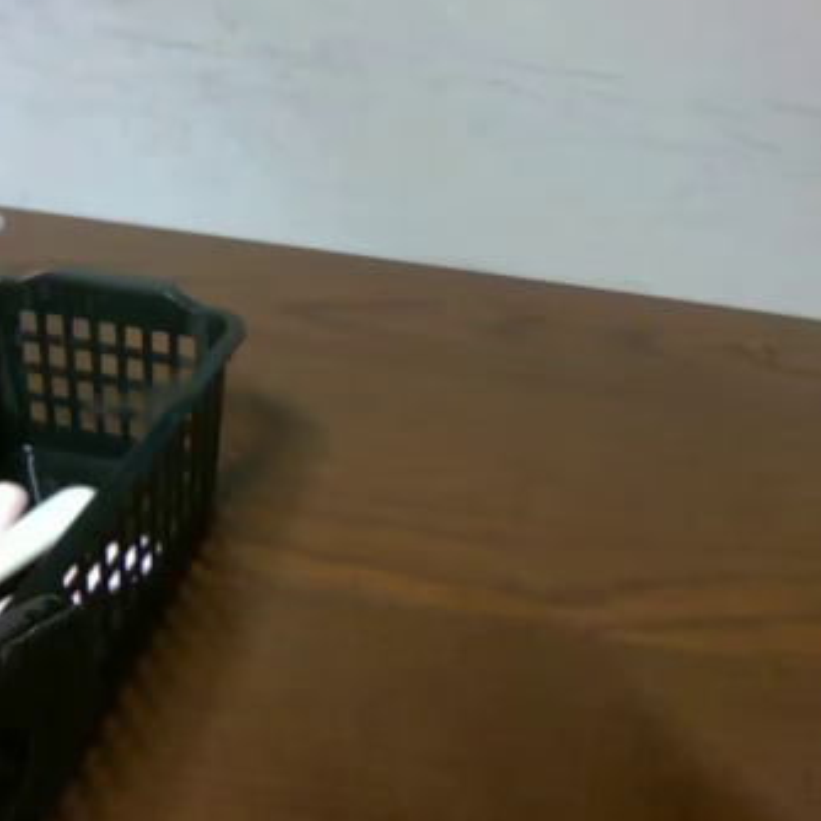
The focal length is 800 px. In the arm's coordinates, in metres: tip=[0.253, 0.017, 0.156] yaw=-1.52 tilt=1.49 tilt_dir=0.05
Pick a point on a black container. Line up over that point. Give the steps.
Black container: at (38, 382)
Where the gripper would land: below the image
Gap right in the image ≈ -0.192 m
Gap up in the image ≈ 0.253 m
Image right, in the arm's axes = (cos(yaw), sin(yaw)) = (cos(-1.52), sin(-1.52)) = (0.051, -0.999)
Image up, in the arm's axes = (-sin(yaw), cos(yaw)) = (0.999, 0.051)
Move = gap right * image right + gap up * image up = -0.192 * (0.051, -0.999) + 0.253 * (0.999, 0.051) = (0.243, 0.205) m
Target = tip + move = (0.253, 0.017) + (0.243, 0.205) = (0.496, 0.222) m
Distance to move = sqrt(0.243^2 + 0.205^2) = 0.318 m
Lined up before moving (within 0.02 m)? 0.318 >= 0.02, so no
